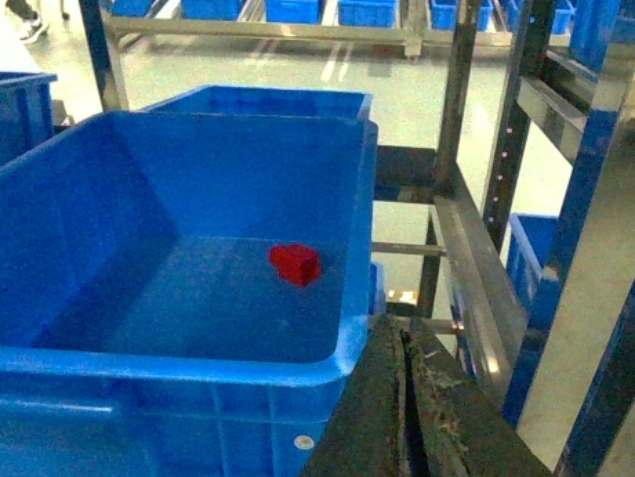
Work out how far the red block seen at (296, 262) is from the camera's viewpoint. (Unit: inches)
~24.0 in
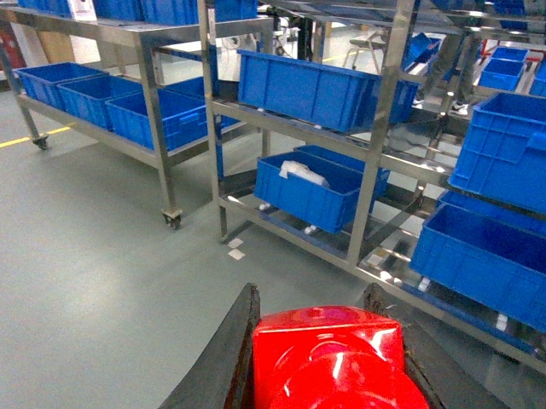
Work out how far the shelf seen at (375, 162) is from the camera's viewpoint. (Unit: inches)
~36.1 in
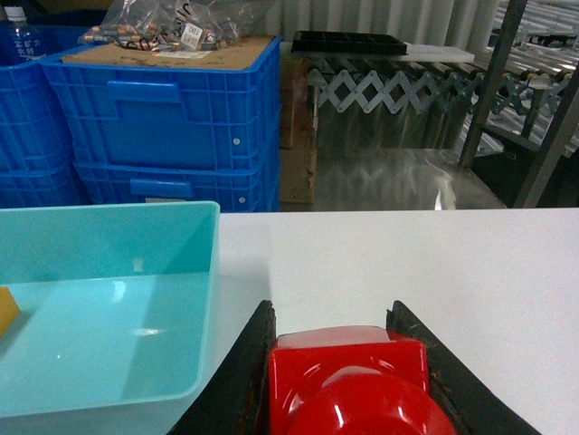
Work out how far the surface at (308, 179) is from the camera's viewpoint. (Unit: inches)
~42.0 in
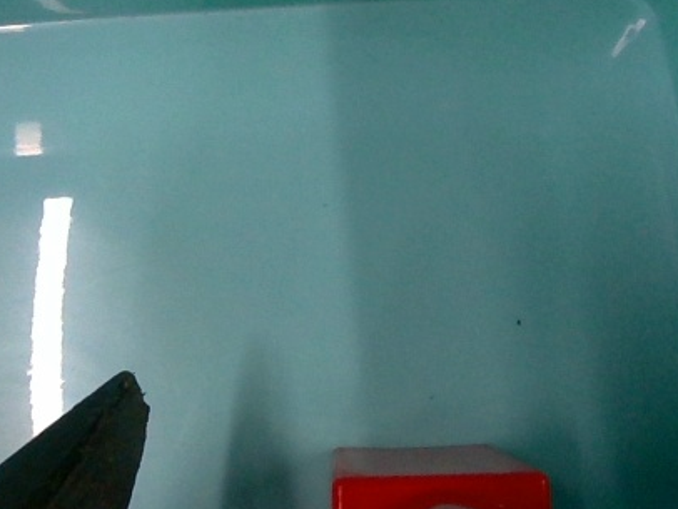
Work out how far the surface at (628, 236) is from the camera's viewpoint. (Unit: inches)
~5.2 in
